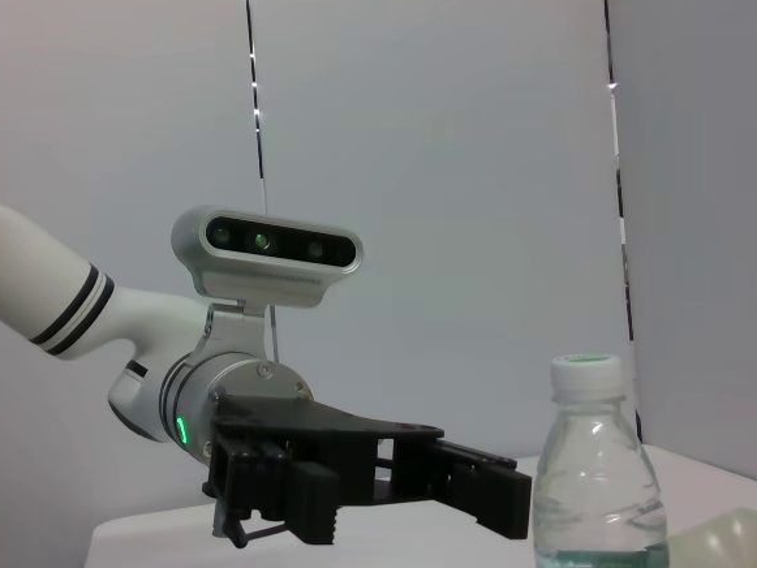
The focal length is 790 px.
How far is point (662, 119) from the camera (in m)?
0.832
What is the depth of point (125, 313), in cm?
49.5
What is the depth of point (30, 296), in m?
0.468
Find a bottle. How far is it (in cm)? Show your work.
Location: (589, 477)
Endpoints: (538, 461), (650, 461)
Apparent span = 650 - 538 = 112 px
True span ≈ 5.0 cm
Distance = focal length × true span / apparent span = 790 × 5.0 / 112 = 35.3 cm
